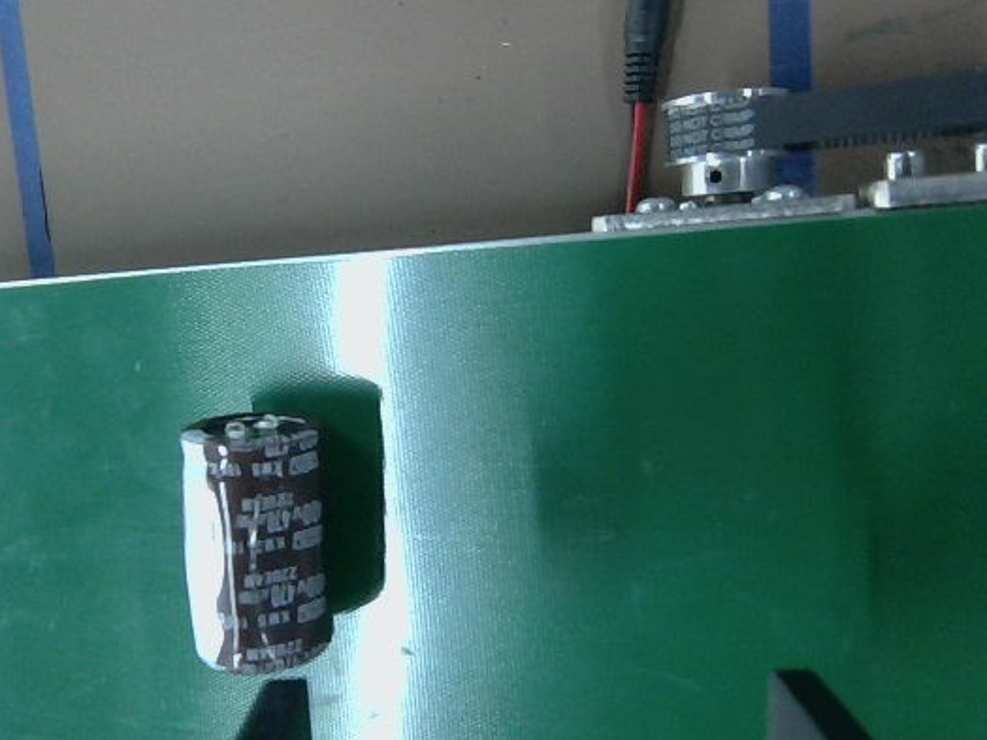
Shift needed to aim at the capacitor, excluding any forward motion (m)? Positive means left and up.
(0.058, 0.032)

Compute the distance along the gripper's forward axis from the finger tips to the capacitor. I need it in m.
0.027

